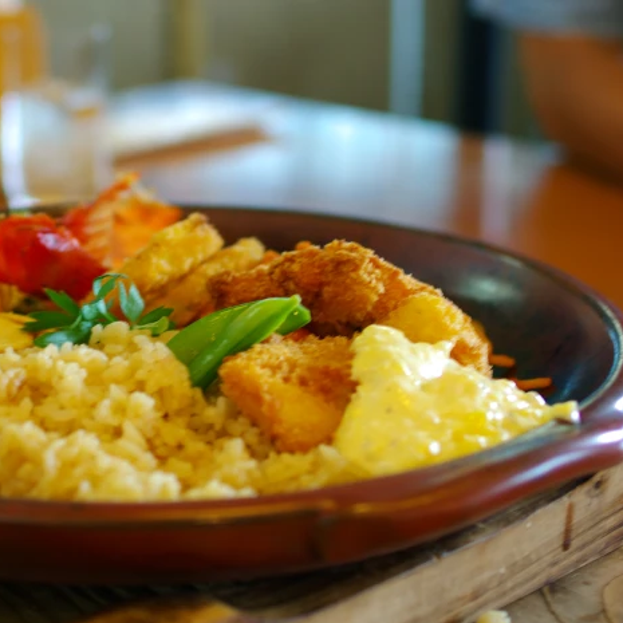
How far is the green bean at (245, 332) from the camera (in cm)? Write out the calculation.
Edge pixels: (186, 368), (299, 296)
Actual size ≈ 3.2 cm
Size in pixels = √((299 - 186)² + (368 - 296)²) = 134 px
Focal length ≈ 1650 px
Distance = focal length · actual size / size in pixels = 1650 · 3.2 / 134 = 39.4 cm
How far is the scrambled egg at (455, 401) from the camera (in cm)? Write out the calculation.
Edge pixels: (351, 376), (578, 419)
Actual size ≈ 4.9 cm
Size in pixels = √((578 - 351)² + (419 - 376)²) = 231 px
Distance = focal length · actual size / size in pixels = 1650 · 4.9 / 231 = 35.0 cm
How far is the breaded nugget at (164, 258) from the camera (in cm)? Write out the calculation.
Edge pixels: (132, 281), (212, 225)
Actual size ≈ 2.6 cm
Size in pixels = √((212 - 132)² + (281 - 225)²) = 98 px
Distance = focal length · actual size / size in pixels = 1650 · 2.6 / 98 = 43.8 cm
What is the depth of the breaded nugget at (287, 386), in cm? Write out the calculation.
Edge pixels: (219, 386), (356, 386)
Actual size ≈ 3.0 cm
Size in pixels = 356 - 219 = 137 px
Distance = focal length · actual size / size in pixels = 1650 · 3.0 / 137 = 36.1 cm
